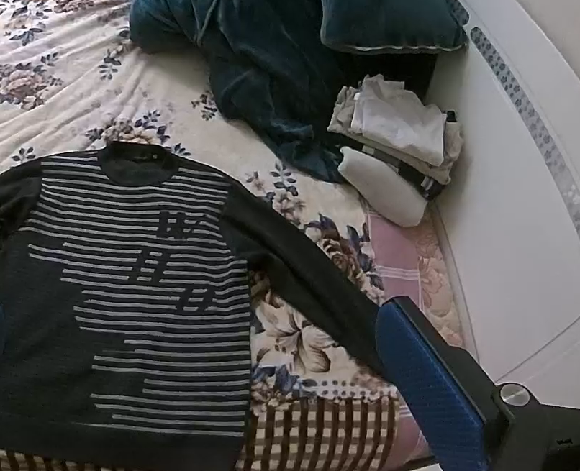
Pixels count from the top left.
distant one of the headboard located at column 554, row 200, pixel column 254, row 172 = Pixel column 254, row 172
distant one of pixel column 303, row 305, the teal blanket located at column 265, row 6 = The teal blanket located at column 265, row 6
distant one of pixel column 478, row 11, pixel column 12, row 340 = Pixel column 478, row 11
